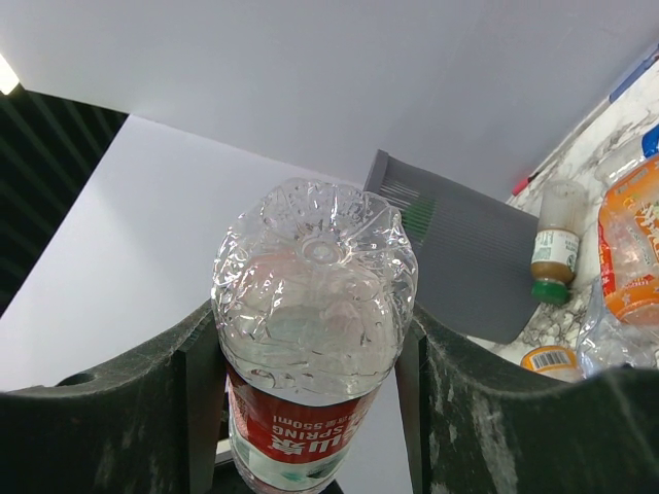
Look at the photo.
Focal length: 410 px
1. how far between the surface at (354, 44) and the surface at (378, 364)
66.3 centimeters
2. Which object, the surface at (450, 195) or the surface at (378, 364), has more distance to the camera?
the surface at (450, 195)
3. The surface at (354, 44) closer than 200 centimeters to the lens?
yes
4. Between the surface at (279, 197) and the surface at (410, 371), what's closest to the camera?
the surface at (410, 371)
